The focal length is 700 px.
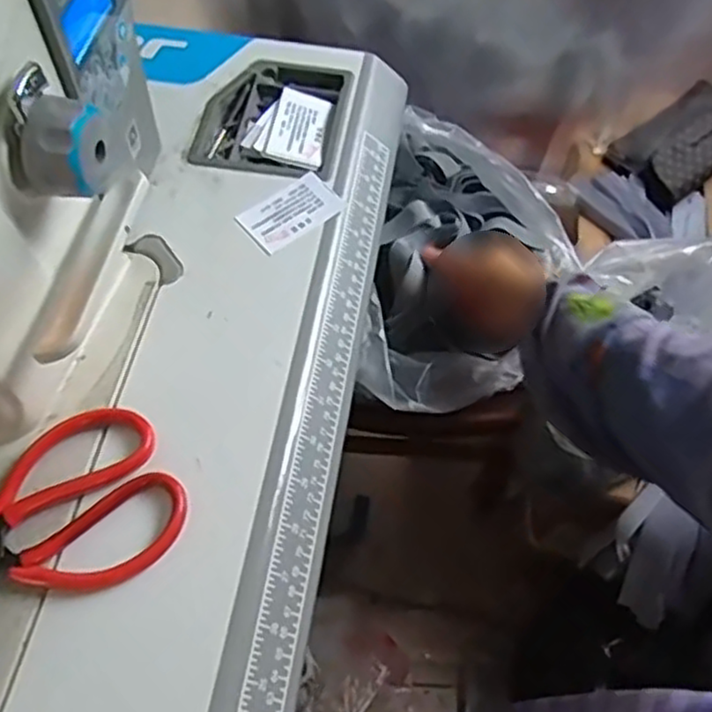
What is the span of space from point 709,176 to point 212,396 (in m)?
0.87

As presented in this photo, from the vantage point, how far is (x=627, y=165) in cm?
98.5

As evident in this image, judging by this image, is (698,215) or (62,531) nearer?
(62,531)

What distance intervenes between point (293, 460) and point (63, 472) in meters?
0.12

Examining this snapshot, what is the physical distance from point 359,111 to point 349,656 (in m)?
0.79

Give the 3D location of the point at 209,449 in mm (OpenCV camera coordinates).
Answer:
(-80, 51, 382)

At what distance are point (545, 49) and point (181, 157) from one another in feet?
1.96

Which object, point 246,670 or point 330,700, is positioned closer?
point 246,670

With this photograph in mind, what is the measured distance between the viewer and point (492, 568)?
1074mm

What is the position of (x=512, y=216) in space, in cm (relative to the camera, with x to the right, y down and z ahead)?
(15.2, -13.5, 68.1)

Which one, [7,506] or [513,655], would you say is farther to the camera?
[513,655]

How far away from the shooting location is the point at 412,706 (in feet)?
3.14

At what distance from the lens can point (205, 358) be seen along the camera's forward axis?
414 millimetres

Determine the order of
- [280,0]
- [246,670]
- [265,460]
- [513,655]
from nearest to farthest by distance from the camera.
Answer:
[246,670]
[265,460]
[280,0]
[513,655]

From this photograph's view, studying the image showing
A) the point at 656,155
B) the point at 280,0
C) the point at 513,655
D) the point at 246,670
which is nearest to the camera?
the point at 246,670

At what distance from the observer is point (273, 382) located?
0.40 m

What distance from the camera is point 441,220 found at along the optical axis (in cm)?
67.3

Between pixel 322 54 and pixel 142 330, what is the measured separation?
0.27 metres

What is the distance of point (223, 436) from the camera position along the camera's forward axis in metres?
0.39

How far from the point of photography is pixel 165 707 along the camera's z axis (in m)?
0.32

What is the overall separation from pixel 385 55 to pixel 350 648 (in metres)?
0.79

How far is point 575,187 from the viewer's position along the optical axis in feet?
3.11

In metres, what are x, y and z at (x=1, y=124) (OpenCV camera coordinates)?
(-0.146, -0.095, 0.290)
